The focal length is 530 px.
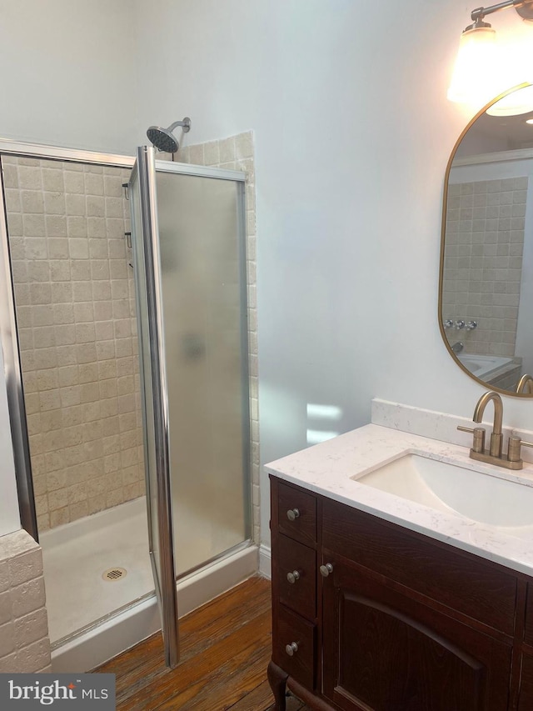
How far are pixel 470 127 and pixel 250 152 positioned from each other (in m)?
0.91

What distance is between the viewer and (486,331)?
5.02 feet

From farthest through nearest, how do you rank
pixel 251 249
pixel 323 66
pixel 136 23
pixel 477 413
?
pixel 136 23, pixel 251 249, pixel 323 66, pixel 477 413

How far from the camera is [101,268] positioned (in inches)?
102

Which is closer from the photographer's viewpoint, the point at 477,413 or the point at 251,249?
the point at 477,413

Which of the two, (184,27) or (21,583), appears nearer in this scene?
(21,583)

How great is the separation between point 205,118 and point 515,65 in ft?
4.27

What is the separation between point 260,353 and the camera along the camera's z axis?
7.36 ft

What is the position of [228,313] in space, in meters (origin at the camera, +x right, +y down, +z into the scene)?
(-0.15, -0.17, 2.18)

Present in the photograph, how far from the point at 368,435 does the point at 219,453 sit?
735 mm

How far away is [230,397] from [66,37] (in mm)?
1757

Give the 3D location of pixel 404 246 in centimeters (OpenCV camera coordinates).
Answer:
(44, -35, 170)

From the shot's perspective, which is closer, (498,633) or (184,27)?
(498,633)

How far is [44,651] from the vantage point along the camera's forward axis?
160 cm

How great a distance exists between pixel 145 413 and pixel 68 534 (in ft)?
3.14

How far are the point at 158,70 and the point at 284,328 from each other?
139 cm

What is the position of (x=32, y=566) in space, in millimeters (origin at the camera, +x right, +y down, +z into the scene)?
(-684, 617, 1564)

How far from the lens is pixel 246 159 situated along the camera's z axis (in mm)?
2133

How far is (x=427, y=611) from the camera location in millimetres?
1188

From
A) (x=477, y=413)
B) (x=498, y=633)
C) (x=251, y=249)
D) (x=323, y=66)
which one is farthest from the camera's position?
(x=251, y=249)

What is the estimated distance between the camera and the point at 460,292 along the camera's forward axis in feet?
5.16

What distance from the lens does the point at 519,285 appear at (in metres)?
1.44

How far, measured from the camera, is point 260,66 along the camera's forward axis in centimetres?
202
